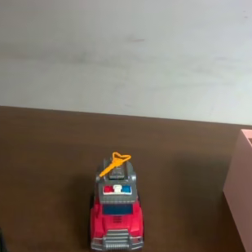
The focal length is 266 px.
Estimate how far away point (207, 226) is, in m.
0.336
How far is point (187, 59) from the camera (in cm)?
56.5
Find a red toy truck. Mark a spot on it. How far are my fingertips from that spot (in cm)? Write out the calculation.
Where the fingertips would meet: pixel (130, 241), depth: about 9.5 cm
Red toy truck: pixel (117, 208), depth: about 27.9 cm
Forward = object depth - fingertip depth = 27.9 - 9.5 = 18.4 cm
Right of the fingertips: about -1.5 cm
Down from the fingertips: about 3.0 cm
Total distance = sqrt(forward^2 + right^2 + down^2) = sqrt(18.4^2 + (-1.5)^2 + 3.0^2) = 18.7 cm
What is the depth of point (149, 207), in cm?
36.1
